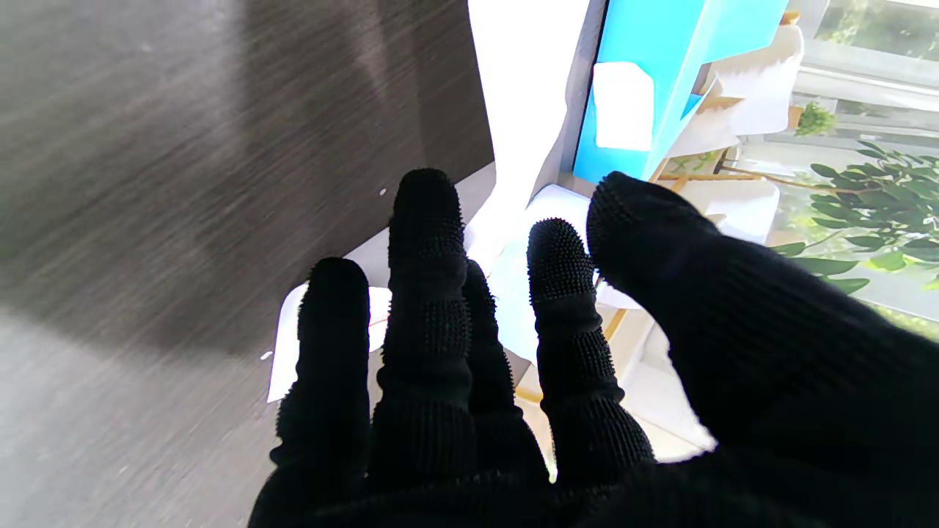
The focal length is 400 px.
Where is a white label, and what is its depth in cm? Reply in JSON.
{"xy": [623, 106], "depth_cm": 28.1}
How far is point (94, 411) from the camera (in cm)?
9.3
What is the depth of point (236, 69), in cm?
9.0
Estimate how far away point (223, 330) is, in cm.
11.6
